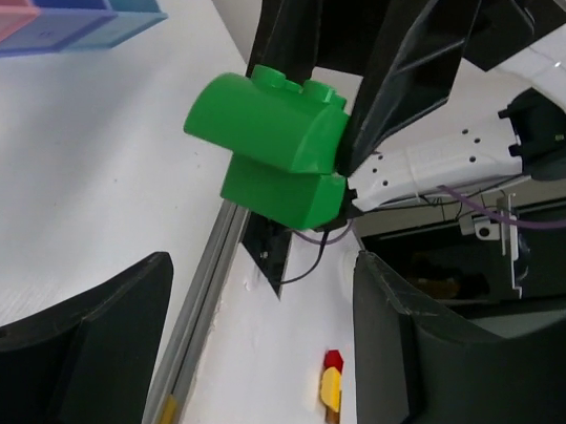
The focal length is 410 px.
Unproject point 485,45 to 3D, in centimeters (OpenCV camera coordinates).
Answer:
(12.5, -10.3, 26.1)

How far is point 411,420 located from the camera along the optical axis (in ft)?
0.27

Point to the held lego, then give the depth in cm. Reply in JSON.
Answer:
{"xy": [273, 157], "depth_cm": 10.0}

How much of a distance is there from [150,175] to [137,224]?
59 millimetres

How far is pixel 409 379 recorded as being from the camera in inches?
3.26

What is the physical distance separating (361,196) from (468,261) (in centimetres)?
339.5

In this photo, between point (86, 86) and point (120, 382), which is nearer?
point (120, 382)

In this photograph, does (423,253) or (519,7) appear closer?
(519,7)

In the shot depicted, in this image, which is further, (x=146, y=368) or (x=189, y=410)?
(x=189, y=410)

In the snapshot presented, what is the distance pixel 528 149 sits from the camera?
44.8 cm

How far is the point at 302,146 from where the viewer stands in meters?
0.10

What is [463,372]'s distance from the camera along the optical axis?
6.3 centimetres

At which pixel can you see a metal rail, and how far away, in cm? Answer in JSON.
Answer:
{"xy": [195, 320], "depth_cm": 43.4}

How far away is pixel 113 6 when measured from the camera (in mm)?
387

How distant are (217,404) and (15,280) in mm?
247

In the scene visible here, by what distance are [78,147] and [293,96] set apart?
0.30 meters

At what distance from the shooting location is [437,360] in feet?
0.23

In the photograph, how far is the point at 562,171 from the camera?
0.45m

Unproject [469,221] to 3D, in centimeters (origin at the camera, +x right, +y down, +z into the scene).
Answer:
(41.0, 2.2, 92.2)
